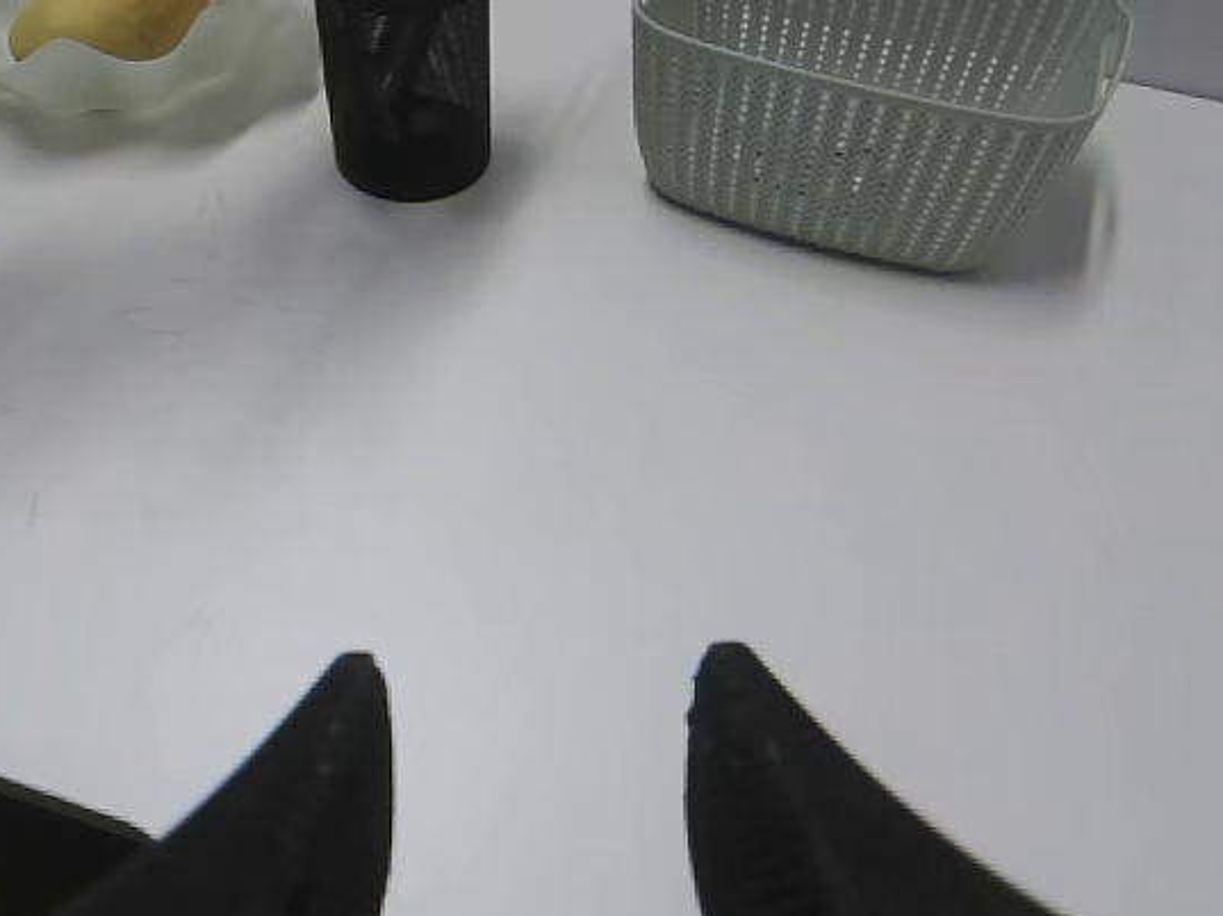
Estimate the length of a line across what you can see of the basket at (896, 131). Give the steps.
True span ≈ 18.4 cm
Edges: (638, 135), (1087, 135)
Span in pixels = 1087 - 638 = 449 px
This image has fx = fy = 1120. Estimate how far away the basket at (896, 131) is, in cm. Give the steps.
Distance from the camera = focal length * true span / span in pixels = 1120 * 18.4 / 449 = 45.9 cm
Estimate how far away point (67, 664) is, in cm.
37.2
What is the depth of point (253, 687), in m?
0.37
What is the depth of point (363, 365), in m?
0.46
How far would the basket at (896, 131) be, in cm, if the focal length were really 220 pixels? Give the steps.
Distance from the camera = focal length * true span / span in pixels = 220 * 18.4 / 449 = 9.0 cm
